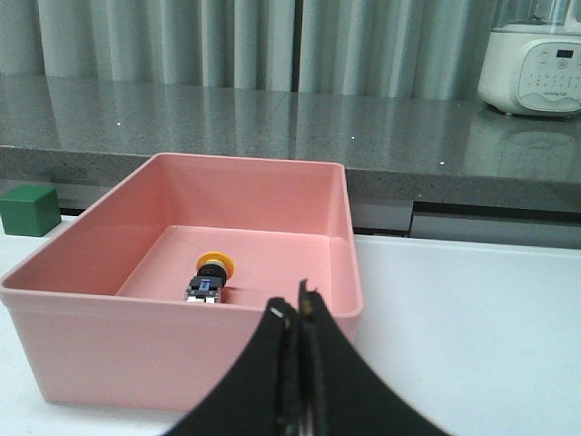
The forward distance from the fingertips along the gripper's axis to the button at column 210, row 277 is 26.9 centimeters.
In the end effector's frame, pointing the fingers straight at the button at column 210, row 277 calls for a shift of 7.7 centimeters left and 13.6 centimeters down.
